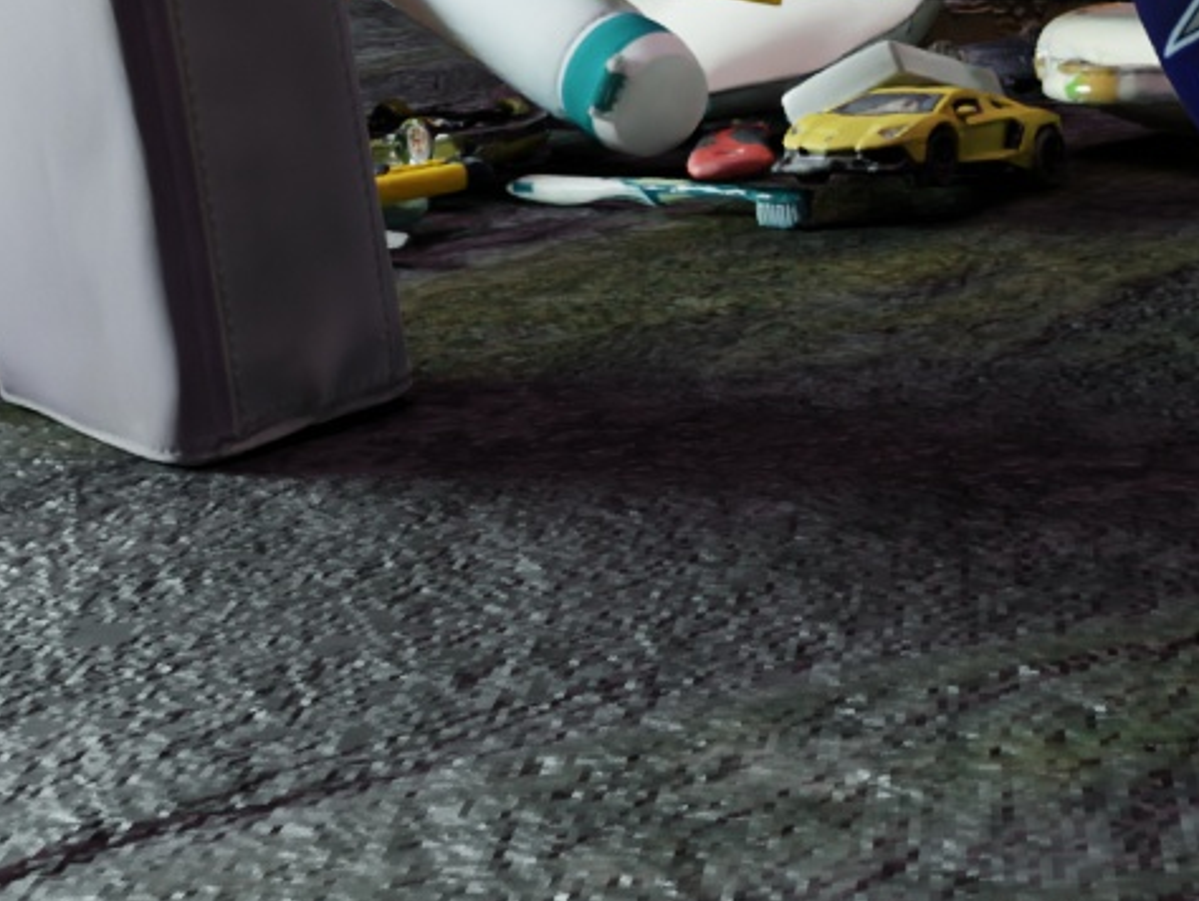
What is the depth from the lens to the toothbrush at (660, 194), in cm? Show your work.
Edge pixels: (506, 192), (811, 208)
True size parallel to the image plane ≈ 12.8 cm
Size in pixels = √((811 - 506)² + (208 - 192)²) = 305 px
Focal length ≈ 2320 px
Depth = focal length × true size / size in pixels = 2320 × 12.8 / 305 = 97.4 cm
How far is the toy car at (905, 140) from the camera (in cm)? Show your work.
Edge pixels: (785, 133), (1063, 133)
True size parallel to the image plane ≈ 11.2 cm
Size in pixels = 1063 - 785 = 278 px
Depth = focal length × true size / size in pixels = 2320 × 11.2 / 278 = 93.5 cm
